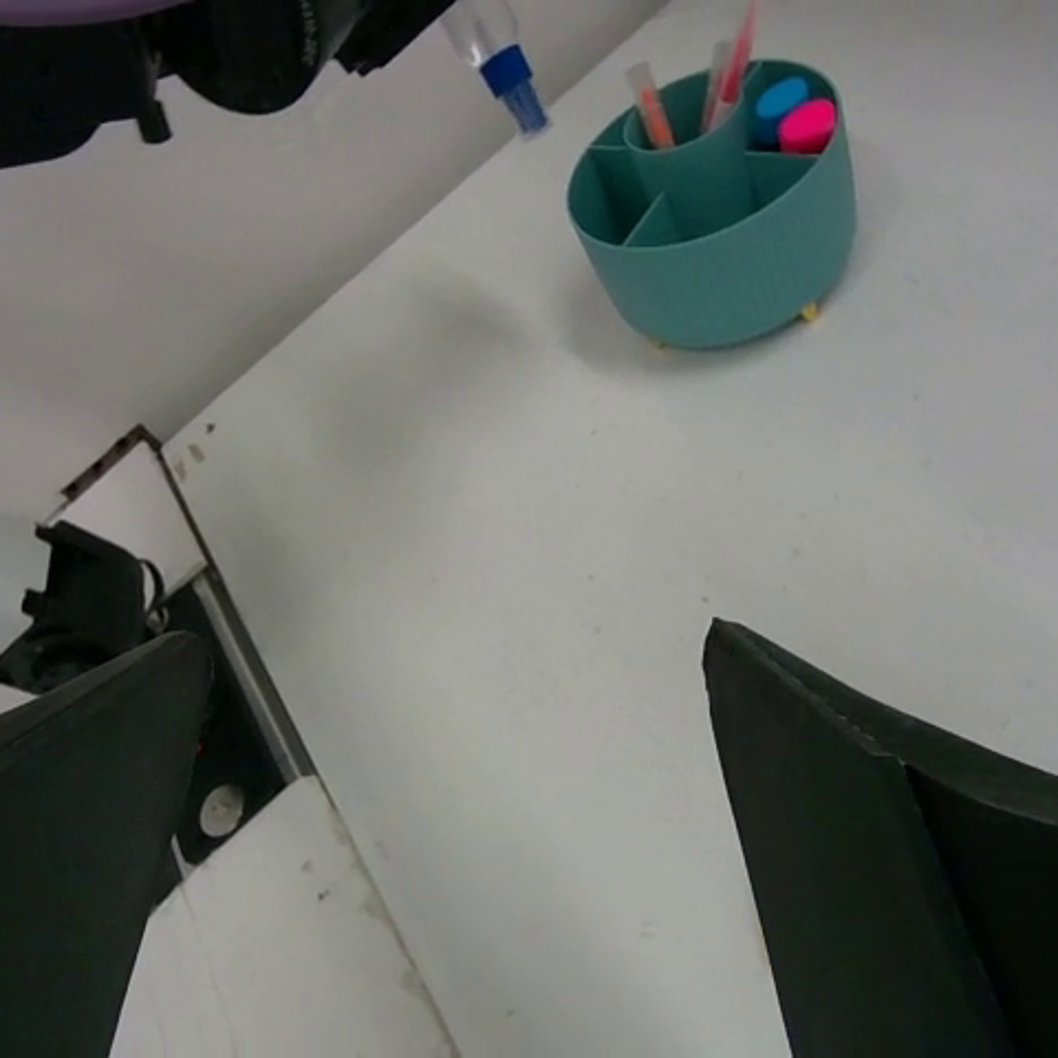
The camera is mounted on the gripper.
the round teal plastic organiser cup at (713, 236) real width	13.6 centimetres
3D dist the round teal plastic organiser cup at (713, 236) to the pink marker at (805, 131)	6.3 centimetres
the round teal plastic organiser cup at (713, 236) depth from viewpoint	42.2 centimetres
